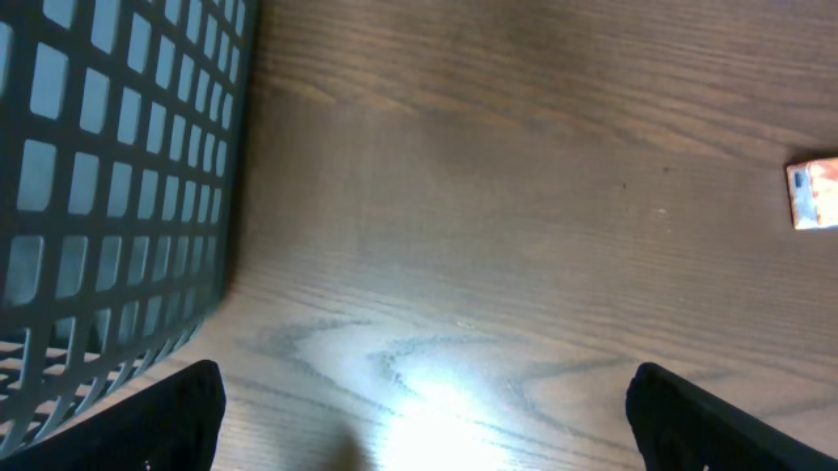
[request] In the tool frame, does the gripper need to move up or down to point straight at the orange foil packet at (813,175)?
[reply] Down.
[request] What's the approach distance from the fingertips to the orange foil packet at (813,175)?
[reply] 25.0 centimetres.
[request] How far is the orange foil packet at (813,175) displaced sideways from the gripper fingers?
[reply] Right by 31.0 centimetres.
